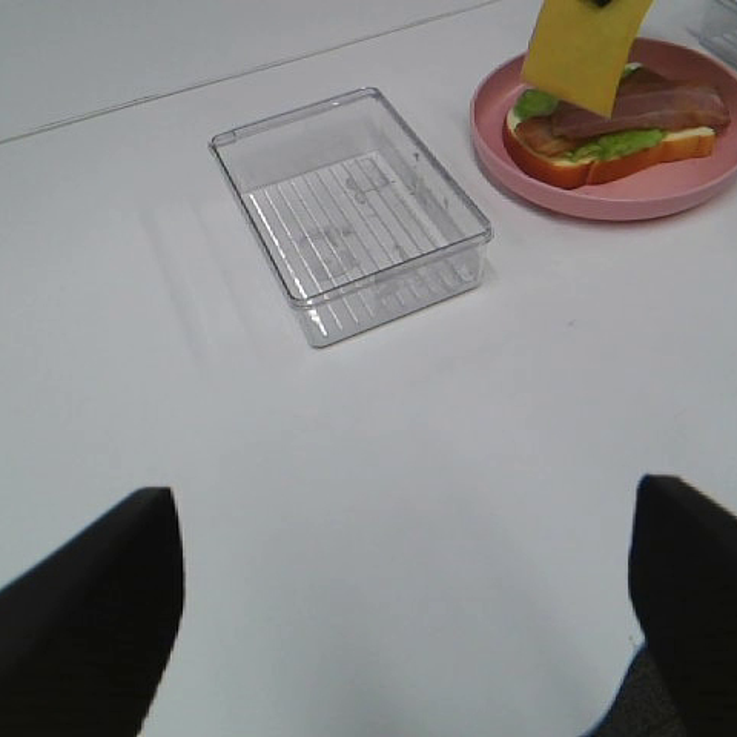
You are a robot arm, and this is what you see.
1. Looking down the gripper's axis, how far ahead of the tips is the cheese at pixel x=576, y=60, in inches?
16.8 inches.
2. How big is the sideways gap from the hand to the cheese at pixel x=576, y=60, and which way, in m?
Right 0.121 meters.
